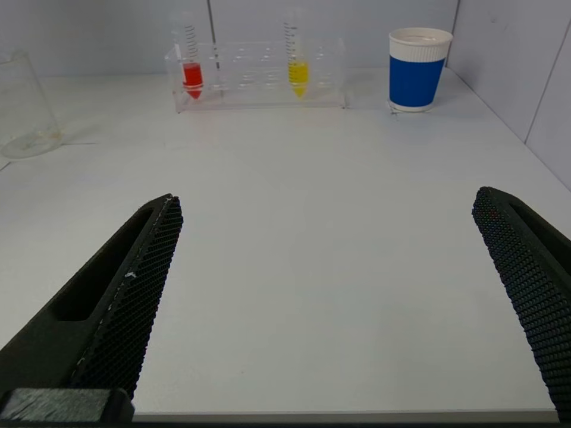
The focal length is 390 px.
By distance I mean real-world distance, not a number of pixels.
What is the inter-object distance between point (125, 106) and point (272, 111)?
8.78 inches

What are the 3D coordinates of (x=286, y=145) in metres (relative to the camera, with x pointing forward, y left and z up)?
(0.462, -0.002, 0.081)

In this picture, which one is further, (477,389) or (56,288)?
(56,288)

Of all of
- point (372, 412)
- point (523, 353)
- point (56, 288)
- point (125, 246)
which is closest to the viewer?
point (125, 246)

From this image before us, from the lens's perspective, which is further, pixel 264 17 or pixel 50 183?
pixel 264 17

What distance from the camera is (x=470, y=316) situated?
25.8 cm

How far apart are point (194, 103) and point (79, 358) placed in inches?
20.78

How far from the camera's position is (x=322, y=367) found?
235 mm

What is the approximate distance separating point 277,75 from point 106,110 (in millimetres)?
260

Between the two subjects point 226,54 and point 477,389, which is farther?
point 226,54

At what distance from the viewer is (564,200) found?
0.35 m

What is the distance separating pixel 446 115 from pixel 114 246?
0.50m

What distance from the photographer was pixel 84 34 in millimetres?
663

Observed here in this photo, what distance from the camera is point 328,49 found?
0.66 meters

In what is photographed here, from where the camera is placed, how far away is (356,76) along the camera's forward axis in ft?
2.10

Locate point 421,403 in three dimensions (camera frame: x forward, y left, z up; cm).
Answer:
(21.4, -7.7, -10.7)

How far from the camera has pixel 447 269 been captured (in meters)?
0.29

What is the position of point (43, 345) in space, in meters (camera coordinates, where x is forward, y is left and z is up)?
(0.073, 0.045, -0.024)

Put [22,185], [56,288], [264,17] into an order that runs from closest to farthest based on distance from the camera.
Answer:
1. [56,288]
2. [22,185]
3. [264,17]

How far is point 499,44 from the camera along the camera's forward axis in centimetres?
49.2

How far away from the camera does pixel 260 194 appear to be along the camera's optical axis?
384 mm

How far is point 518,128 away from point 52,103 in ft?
2.16

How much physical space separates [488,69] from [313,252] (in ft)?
1.33
